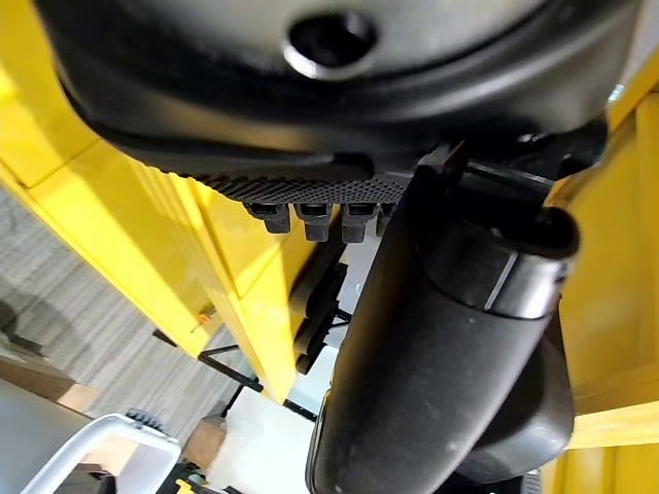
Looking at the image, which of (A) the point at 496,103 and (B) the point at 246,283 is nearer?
(A) the point at 496,103

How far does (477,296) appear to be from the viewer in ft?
0.183

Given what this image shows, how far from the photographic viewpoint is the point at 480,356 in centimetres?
6.0

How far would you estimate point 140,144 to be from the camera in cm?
6.2

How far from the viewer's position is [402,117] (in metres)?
0.053

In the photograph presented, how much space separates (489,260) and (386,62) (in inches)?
1.42

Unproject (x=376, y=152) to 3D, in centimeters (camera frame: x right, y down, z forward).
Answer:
(0.6, -2.2, 6.2)

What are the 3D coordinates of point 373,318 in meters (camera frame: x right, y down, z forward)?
(0.006, 0.013, 0.069)

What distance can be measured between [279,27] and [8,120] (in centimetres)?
60.1

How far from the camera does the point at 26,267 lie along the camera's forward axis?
0.680m

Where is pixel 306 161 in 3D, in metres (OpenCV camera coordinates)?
(-0.008, -0.021, 0.067)

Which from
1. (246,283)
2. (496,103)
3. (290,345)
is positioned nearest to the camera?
(496,103)

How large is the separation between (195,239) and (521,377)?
31.7cm

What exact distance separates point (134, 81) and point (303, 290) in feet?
1.839

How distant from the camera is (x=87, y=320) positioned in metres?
0.868

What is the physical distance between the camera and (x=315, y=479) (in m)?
0.089

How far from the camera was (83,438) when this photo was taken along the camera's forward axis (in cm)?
40.4

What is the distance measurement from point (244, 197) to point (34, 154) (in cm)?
57.7

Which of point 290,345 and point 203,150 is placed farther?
point 290,345

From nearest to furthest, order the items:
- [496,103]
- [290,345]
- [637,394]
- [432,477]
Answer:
[496,103] < [432,477] < [637,394] < [290,345]

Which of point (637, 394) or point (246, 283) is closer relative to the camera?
point (637, 394)

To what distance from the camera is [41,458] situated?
37.9 centimetres

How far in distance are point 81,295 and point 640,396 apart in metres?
1.094
